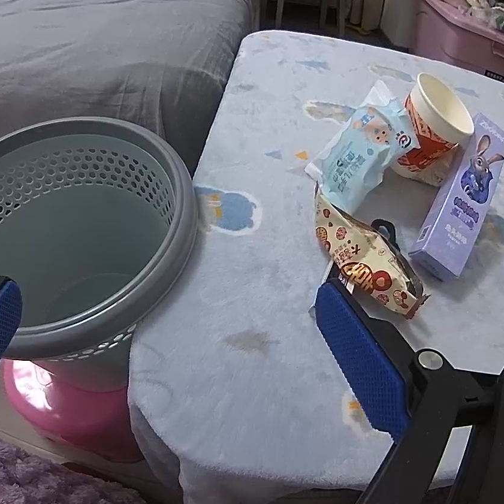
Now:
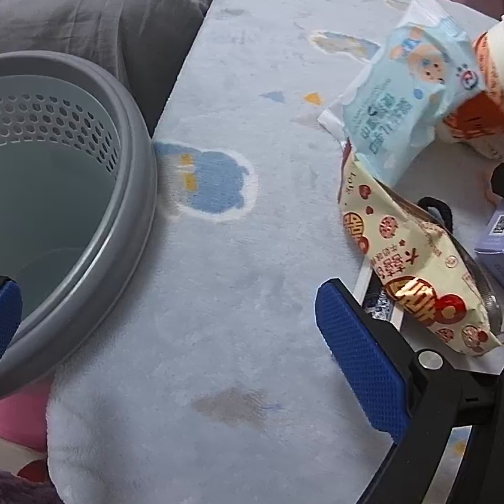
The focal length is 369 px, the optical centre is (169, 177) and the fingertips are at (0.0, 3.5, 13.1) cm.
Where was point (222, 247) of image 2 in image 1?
[238, 250]
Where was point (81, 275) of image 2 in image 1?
[154, 266]
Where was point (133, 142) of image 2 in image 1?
[183, 185]
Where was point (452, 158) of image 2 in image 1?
[406, 192]
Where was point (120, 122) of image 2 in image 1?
[173, 171]
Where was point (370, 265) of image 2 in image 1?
[332, 258]
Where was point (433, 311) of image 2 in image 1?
[371, 282]
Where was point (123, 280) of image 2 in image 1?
[179, 269]
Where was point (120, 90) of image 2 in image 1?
[169, 149]
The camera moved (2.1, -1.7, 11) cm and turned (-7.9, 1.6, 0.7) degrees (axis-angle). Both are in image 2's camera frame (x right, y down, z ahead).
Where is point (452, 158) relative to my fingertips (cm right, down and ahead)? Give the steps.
Match in image 1: (406, 192)
Lens distortion: too large to triangulate
Depth ≈ 21.2 cm
Right of the camera ≈ 20.8 cm
Down from the camera ≈ -1.4 cm
From the fingertips = (right, down, depth) − fingertips = (20.8, -1.4, 21.2) − (0.0, 3.5, 13.1) = (20.8, -4.9, 8.1) cm
If I closed now, would that point be between the fingertips? no
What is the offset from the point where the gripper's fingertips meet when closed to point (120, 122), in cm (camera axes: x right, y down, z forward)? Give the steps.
Match in image 1: (173, 171)
Lens distortion: small
Without the rotation = (173, 171) rotated by (7.9, -1.6, -0.7) degrees = (162, 120)
Parallax in x = 162 − 120 = 42 px
Pixels from centre = 162 − 169 = -7 px
Depth = (focal length × move right − pixels from centre × move ahead) ÷ parallax = (369 × 2.1 − (-7) × 11) ÷ 42 = (774.9 − (-77)) ÷ 42 = 851.9 ÷ 42 = 20.3 cm
Right of the camera = (x − centre x) × depth ÷ focal length = (120 − 169) × 20.3 ÷ 369 = -2.7 cm
Down from the camera = (y − centre y) × depth ÷ focal length = (122 − 177) × 20.3 ÷ 369 = -3.0 cm
From the fingertips = (right, down, depth) − fingertips = (-2.7, -3.0, 20.3) − (0.0, 3.5, 13.1) = (-2.7, -6.5, 7.2) cm
If I closed now, would that point be between the fingertips? no
